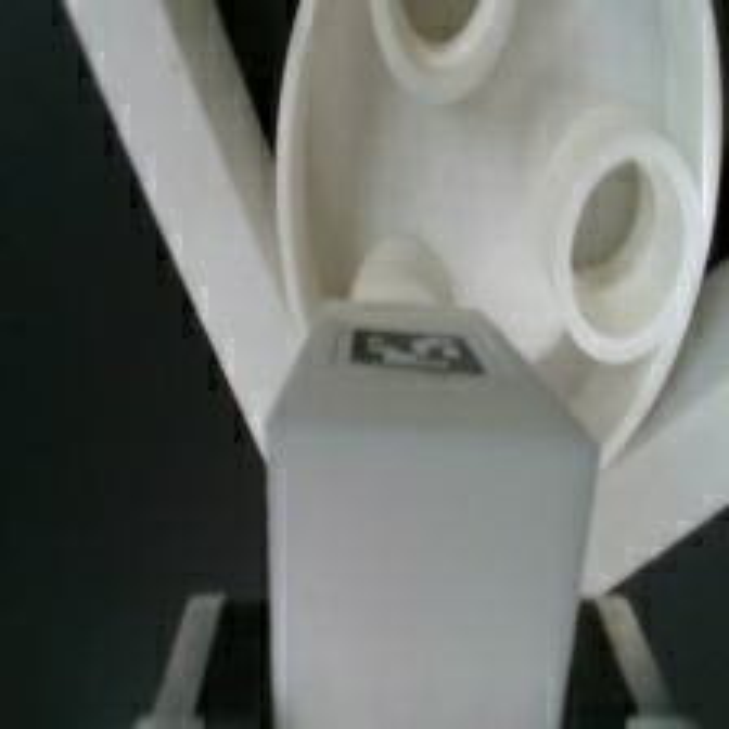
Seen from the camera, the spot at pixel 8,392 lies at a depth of 18.3 centimetres.
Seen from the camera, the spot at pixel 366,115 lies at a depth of 14.1 centimetres.
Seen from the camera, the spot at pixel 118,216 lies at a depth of 16.4 centimetres.
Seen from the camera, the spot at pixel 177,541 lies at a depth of 19.1 centimetres.
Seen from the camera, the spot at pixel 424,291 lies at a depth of 14.5 centimetres.
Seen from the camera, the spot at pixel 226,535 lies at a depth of 18.9 centimetres.
